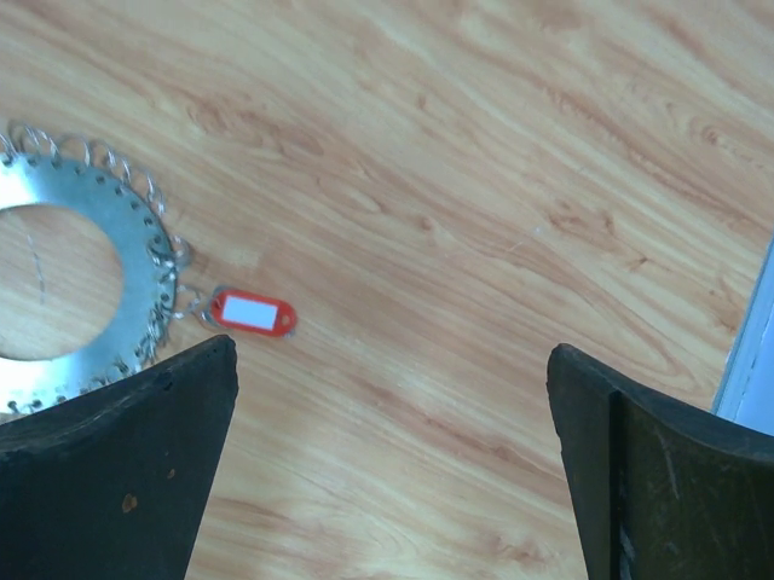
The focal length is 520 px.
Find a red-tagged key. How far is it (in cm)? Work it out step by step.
Position in the image: (241, 311)
Edge pixels: (210, 303), (295, 323)
Apparent size = sqrt((295 - 210)**2 + (323 - 303)**2) = 87 px
Physical size ~ 5.1 cm
Depth = focal length * physical size / apparent size = 520 * 5.1 / 87 = 30.5 cm
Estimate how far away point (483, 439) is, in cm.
34.3
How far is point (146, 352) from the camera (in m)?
0.29
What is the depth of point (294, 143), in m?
0.33
